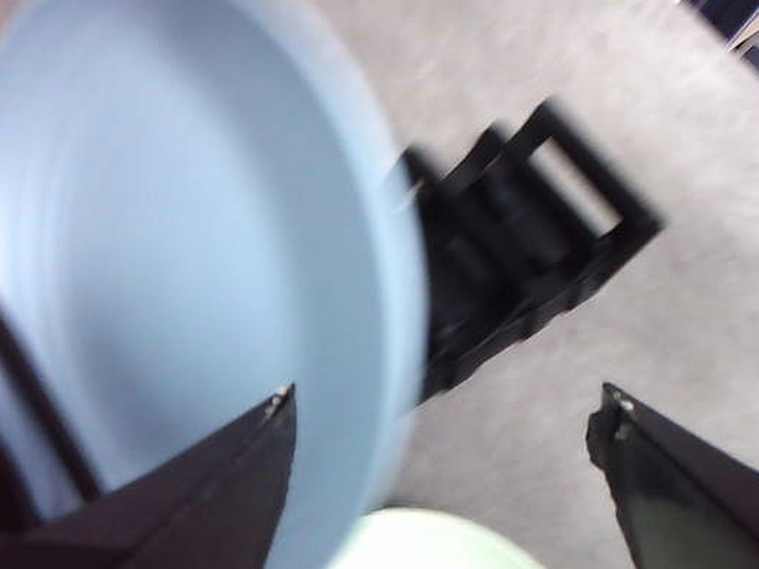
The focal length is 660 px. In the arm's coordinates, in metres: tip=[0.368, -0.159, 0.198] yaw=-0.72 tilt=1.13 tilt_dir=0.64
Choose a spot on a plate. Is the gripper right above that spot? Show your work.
Plate: at (199, 237)
Where the gripper would land: (341, 560)
Gap right in the picture ~ -0.060 m
Gap up in the picture ~ 0.100 m
Picture right, in the arm's axes = (cos(yaw), sin(yaw)) = (cos(-0.72), sin(-0.72)) = (0.752, -0.659)
Picture up, in the arm's axes = (-sin(yaw), cos(yaw)) = (0.659, 0.752)
Move = gap right * picture right + gap up * picture up = -0.060 * (0.752, -0.659) + 0.100 * (0.659, 0.752) = (0.021, 0.115) m
Target = tip + move = (0.368, -0.159) + (0.021, 0.115) = (0.389, -0.044) m
Length of the move = sqrt(0.021**2 + 0.115**2) = 0.117 m
Lined up (within 0.02 m)? 0.117 >= 0.02, so no
